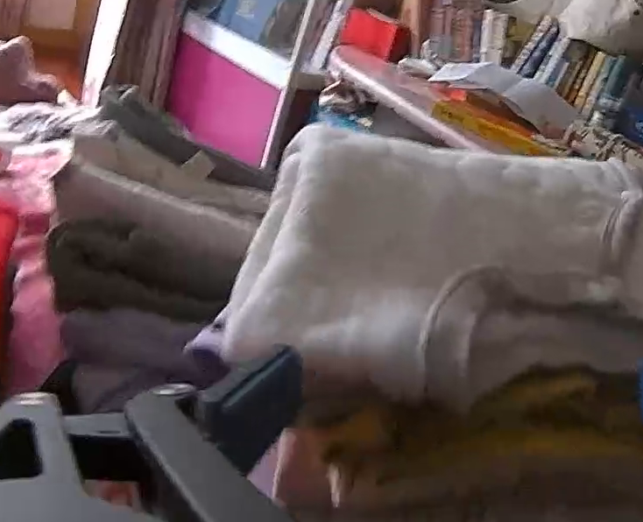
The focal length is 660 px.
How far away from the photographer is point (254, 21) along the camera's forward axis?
1904 millimetres

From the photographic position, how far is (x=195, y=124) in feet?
6.740

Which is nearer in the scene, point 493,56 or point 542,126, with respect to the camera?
point 542,126

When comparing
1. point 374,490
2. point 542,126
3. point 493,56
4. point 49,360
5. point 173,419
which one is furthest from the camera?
point 493,56

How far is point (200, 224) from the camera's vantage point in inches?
18.65

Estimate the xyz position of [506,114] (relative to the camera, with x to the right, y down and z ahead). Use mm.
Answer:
(334, -268, 1137)

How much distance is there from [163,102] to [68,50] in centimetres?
136.4

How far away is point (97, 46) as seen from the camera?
210.6 cm

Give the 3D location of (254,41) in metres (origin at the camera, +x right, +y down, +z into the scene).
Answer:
(-0.220, -0.650, 1.892)

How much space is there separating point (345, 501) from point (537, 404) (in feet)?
0.257

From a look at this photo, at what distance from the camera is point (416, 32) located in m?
1.484

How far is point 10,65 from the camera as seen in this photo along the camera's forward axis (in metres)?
1.035

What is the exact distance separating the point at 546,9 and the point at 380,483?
4.746ft

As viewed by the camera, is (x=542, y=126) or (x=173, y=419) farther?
(x=542, y=126)

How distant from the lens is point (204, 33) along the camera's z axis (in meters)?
1.994

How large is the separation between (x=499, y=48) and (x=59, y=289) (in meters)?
1.202

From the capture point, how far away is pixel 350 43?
5.245ft

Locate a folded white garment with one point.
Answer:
(469, 239)
